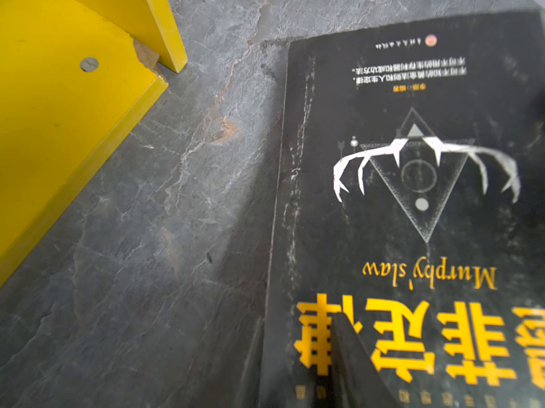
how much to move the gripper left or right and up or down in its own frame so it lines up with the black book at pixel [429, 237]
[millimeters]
65 millimeters to the right / 22 millimeters up
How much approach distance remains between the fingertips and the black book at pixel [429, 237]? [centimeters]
2.9 centimeters
